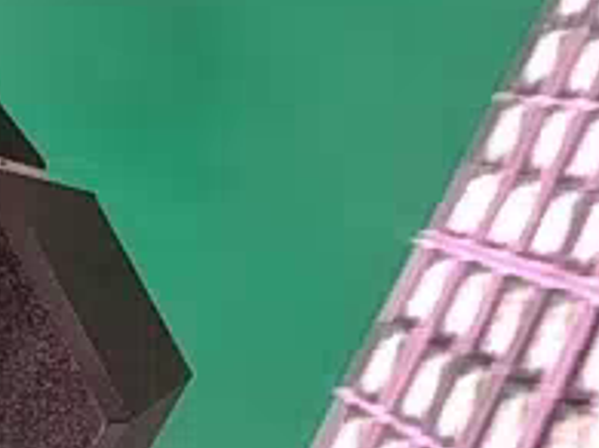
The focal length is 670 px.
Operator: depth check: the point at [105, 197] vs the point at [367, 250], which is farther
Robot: The point at [367, 250].
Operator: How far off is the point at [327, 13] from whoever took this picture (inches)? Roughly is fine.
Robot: 20 inches.
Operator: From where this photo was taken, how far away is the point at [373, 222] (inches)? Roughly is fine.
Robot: 24 inches.
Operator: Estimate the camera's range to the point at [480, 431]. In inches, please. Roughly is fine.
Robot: 20 inches.
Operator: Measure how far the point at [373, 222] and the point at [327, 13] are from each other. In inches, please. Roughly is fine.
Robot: 7 inches.
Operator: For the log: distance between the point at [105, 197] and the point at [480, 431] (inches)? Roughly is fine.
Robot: 13 inches.
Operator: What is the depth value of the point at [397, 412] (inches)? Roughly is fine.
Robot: 22 inches.
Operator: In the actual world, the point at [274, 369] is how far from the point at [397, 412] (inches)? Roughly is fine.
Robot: 4 inches.
